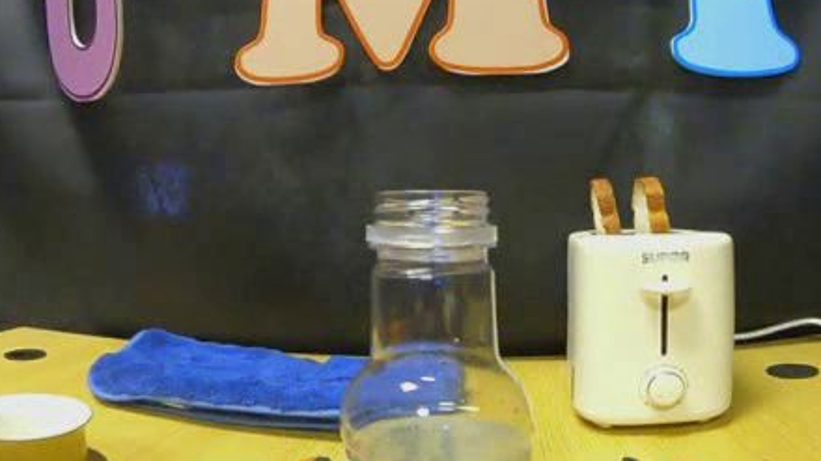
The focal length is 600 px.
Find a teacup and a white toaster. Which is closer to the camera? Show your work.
Teacup: at (17, 452), depth ≈ 22.3 cm
White toaster: at (648, 279), depth ≈ 42.4 cm
Compare the depths: 22.3 < 42.4
Closer to the camera: teacup
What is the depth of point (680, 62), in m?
0.638
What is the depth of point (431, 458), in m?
0.159
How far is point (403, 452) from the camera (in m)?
0.159
